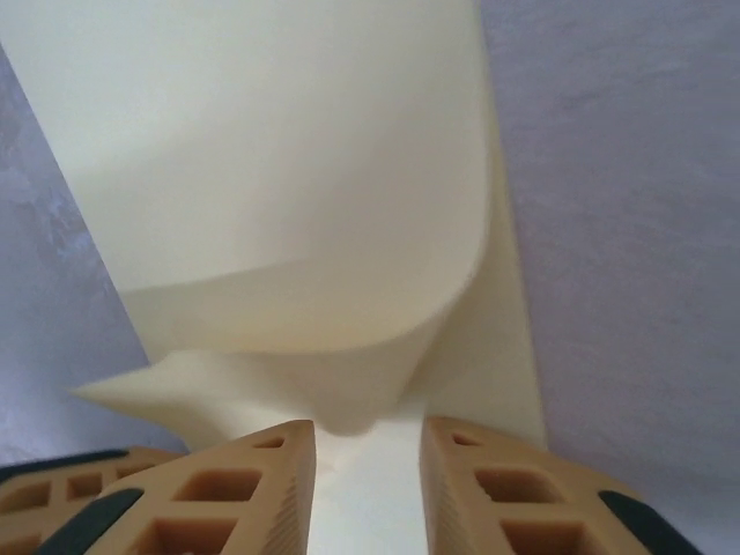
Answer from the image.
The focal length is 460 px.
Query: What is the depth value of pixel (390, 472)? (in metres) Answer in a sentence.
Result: From where the picture was taken, pixel (390, 472) is about 0.102 m away.
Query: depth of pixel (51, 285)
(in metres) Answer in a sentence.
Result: Looking through the camera, pixel (51, 285) is about 0.136 m away.
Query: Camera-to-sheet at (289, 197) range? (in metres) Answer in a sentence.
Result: The z-distance from the camera to the sheet at (289, 197) is 0.087 m.
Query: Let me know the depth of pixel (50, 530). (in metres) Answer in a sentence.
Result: From the lens, pixel (50, 530) is about 0.096 m away.
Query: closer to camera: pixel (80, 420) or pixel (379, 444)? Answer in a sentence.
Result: Looking at pixel (80, 420) and pixel (379, 444), what sits nearer the lens is pixel (379, 444).
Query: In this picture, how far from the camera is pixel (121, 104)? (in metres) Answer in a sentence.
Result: The z-distance from the camera to pixel (121, 104) is 0.097 m.
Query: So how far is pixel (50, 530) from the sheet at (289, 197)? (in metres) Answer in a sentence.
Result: From pixel (50, 530) to the sheet at (289, 197) it is 0.088 m.
